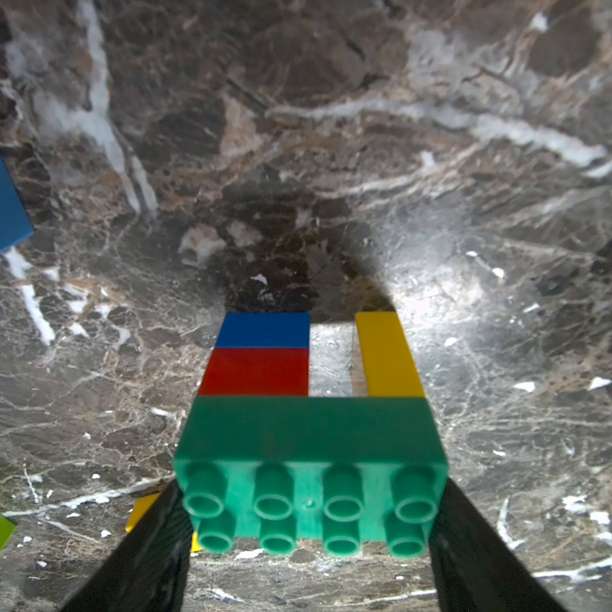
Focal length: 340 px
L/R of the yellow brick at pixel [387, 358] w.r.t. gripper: right
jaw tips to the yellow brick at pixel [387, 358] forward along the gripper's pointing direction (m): 0.023
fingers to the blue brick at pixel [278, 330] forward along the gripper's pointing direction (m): 0.036
